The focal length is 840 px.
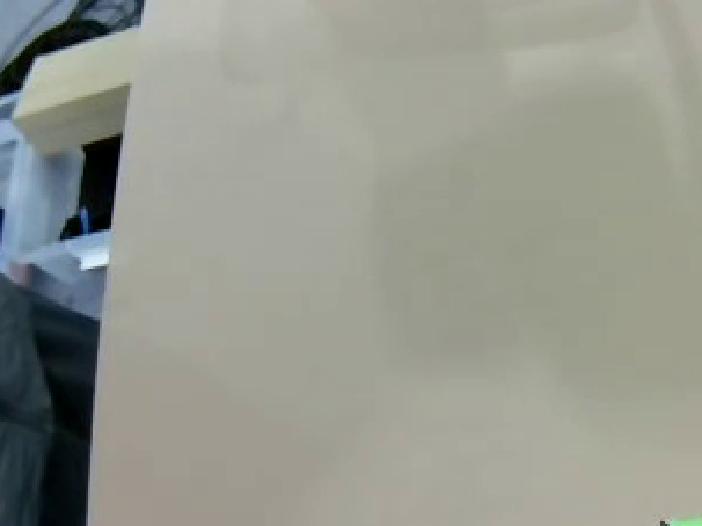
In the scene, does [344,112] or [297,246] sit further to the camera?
[344,112]

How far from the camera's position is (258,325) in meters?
0.556

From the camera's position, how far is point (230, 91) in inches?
25.82

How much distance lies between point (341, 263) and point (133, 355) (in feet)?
0.520

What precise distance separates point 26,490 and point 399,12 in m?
0.478

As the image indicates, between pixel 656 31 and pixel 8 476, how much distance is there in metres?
0.593

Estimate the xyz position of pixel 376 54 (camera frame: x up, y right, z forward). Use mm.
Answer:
(161, 18, 637)

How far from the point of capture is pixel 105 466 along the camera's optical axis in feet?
1.763

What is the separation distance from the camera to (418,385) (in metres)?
0.511

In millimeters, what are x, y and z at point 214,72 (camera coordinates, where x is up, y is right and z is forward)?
(155, -112, 670)

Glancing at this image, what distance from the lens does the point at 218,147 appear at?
63.2 centimetres

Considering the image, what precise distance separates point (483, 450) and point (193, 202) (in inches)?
11.07

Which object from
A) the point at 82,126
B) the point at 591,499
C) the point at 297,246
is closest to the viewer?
the point at 591,499

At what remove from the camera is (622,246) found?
1.699ft

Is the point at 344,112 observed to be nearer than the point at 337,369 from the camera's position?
No

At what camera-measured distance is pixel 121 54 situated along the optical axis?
167.7cm

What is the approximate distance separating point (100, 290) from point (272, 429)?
127.9cm

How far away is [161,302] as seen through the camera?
58.4 centimetres

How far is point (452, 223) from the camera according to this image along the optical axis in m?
0.556

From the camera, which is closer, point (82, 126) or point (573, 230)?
point (573, 230)

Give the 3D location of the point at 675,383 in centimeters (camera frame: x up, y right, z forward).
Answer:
(-7.0, 19.2, 47.1)

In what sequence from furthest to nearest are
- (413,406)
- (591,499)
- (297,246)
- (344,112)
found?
(344,112) → (297,246) → (413,406) → (591,499)

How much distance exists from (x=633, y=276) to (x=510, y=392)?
0.108 m
